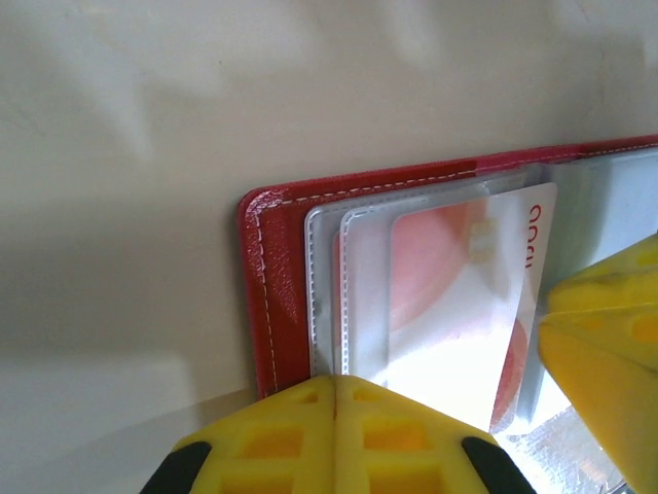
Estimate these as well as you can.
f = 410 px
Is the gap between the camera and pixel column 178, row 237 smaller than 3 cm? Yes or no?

no

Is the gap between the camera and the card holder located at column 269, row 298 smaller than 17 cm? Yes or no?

yes

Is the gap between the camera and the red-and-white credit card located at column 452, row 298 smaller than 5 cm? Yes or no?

no

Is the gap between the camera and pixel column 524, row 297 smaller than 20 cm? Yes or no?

yes

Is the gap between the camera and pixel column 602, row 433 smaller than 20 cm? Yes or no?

yes

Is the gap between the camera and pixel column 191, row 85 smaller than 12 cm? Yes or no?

yes

